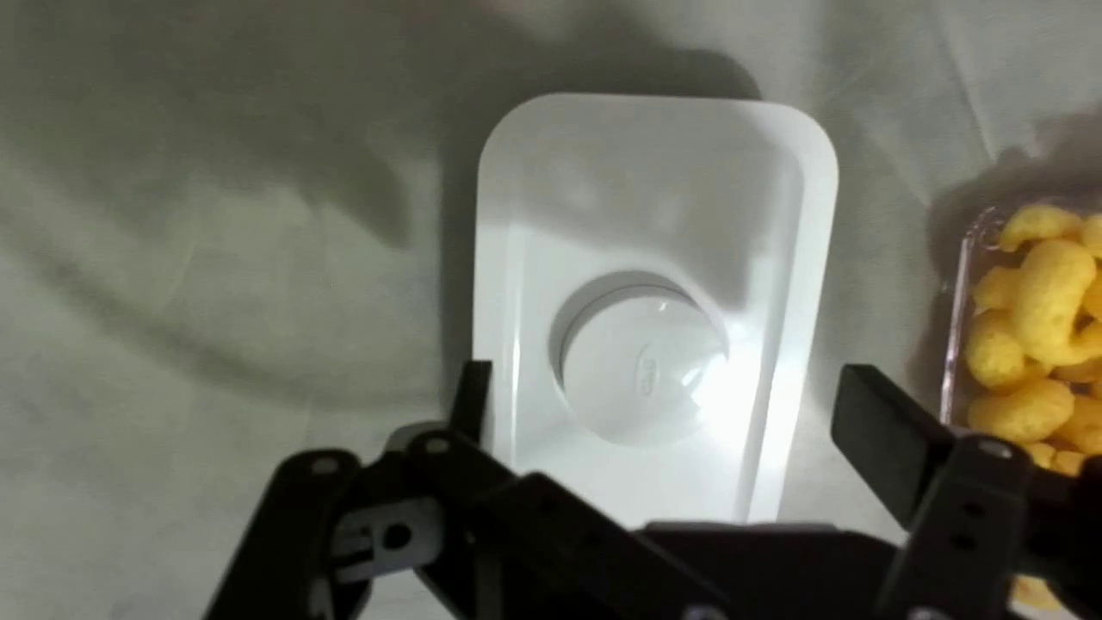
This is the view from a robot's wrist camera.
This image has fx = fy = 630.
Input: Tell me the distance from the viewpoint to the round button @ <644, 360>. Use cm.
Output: 22.5
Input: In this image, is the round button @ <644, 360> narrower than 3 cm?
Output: no
